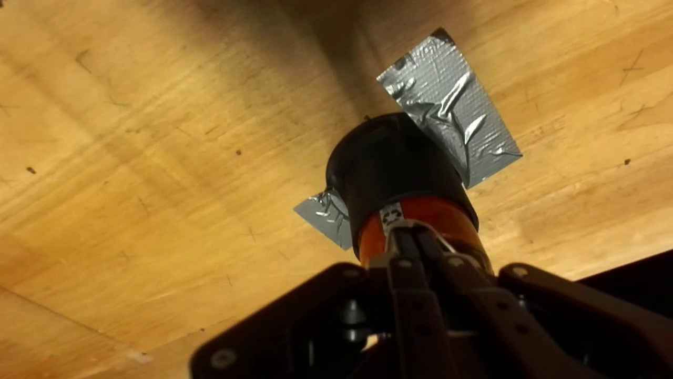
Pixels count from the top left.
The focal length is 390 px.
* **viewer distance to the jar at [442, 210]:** 0.214m
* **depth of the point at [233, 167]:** 0.282m
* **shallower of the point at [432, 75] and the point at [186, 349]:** the point at [432, 75]
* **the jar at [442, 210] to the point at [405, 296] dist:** 0.120m
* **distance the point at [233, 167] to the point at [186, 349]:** 0.274m
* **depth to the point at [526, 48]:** 0.241m
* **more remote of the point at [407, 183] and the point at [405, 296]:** the point at [407, 183]
